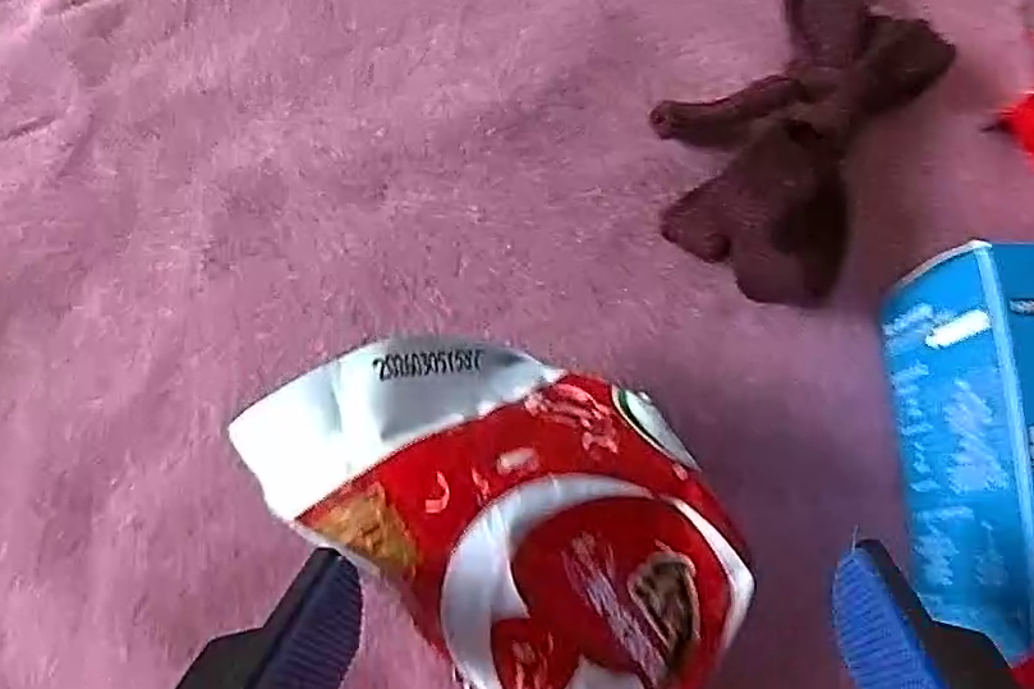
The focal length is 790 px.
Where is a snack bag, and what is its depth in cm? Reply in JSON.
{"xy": [545, 564], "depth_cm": 12.0}
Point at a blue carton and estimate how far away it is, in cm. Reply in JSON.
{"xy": [1003, 448], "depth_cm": 13.7}
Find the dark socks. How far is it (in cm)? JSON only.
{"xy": [786, 168], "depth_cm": 15.6}
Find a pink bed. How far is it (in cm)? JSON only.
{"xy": [211, 15], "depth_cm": 15.4}
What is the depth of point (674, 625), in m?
0.130
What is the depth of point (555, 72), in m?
0.172
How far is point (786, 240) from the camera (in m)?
0.156
